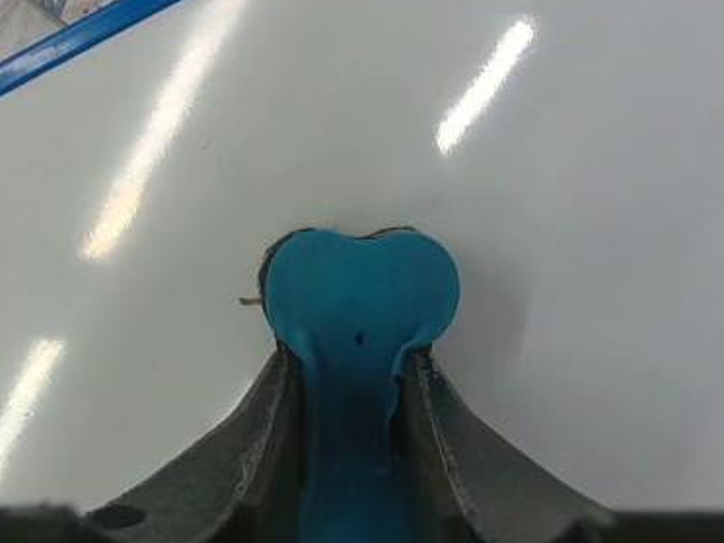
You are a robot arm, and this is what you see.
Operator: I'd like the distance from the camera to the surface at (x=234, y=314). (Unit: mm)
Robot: 163 mm, roughly.
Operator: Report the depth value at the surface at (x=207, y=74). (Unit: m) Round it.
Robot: 0.15 m.
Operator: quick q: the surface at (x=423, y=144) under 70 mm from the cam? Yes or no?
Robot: no
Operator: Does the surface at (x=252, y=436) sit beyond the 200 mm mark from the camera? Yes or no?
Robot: no
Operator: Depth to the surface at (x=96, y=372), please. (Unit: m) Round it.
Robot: 0.16 m.
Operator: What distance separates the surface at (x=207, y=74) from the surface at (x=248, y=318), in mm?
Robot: Approximately 51 mm.
